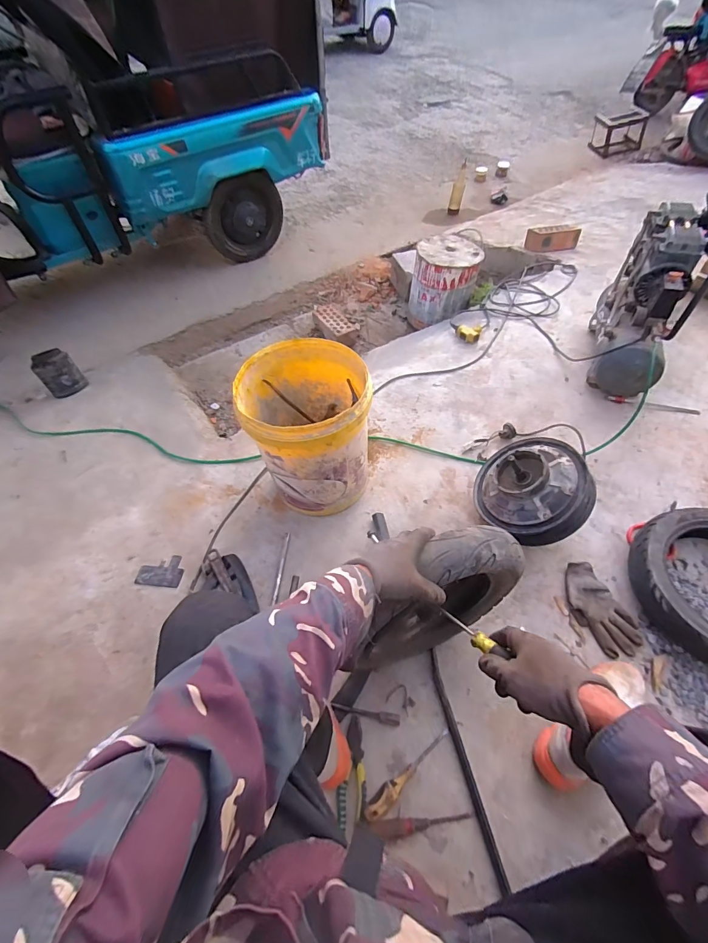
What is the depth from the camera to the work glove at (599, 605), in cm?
92.0
